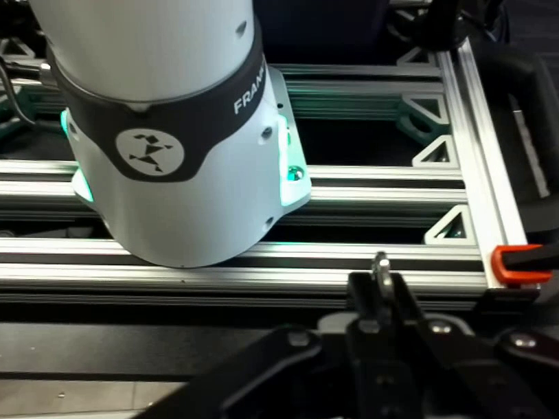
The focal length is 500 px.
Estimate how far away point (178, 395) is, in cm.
10.0
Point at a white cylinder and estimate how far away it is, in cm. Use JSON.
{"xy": [145, 50], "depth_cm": 23.2}
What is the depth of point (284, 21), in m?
0.483
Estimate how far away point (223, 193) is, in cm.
31.9
